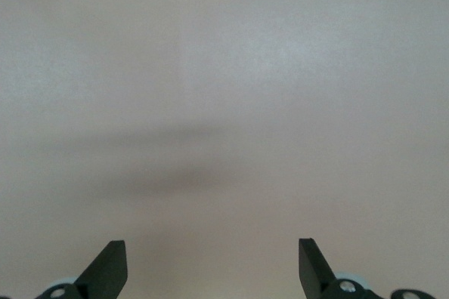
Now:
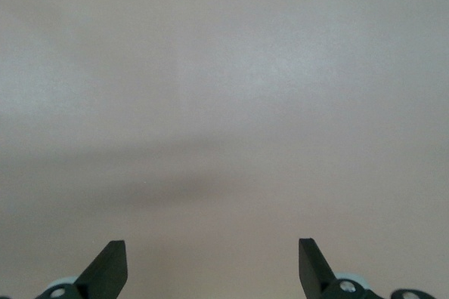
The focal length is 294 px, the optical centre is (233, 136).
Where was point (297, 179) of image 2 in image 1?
[305, 169]
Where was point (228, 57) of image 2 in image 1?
[235, 38]
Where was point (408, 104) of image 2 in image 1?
[424, 92]
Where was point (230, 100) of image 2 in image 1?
[237, 84]
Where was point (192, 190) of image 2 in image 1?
[195, 179]
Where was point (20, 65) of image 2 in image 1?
[14, 44]
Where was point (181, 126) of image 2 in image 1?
[184, 111]
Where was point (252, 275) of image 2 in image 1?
[256, 266]
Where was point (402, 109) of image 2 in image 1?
[418, 97]
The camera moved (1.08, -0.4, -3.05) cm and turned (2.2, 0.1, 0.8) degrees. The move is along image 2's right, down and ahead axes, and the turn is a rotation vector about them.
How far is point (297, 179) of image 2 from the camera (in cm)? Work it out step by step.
Match in image 1: (305, 169)
Lens distortion: small
With the camera's turn undone = (305, 169) rotated by (-2.2, -0.1, -0.8) degrees = (305, 179)
Disparity in x = 305 - 297 = 8 px, too small to triangulate
Estimated depth ≈ 64.3 cm
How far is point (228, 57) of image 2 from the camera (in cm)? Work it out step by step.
Match in image 1: (235, 38)
Lens distortion: small
With the camera's turn undone = (235, 38) rotated by (-2.2, -0.1, -0.8) degrees = (233, 50)
Disparity in y = 50 - 57 = -7 px, too small to triangulate
Estimated depth ≈ 60.9 cm
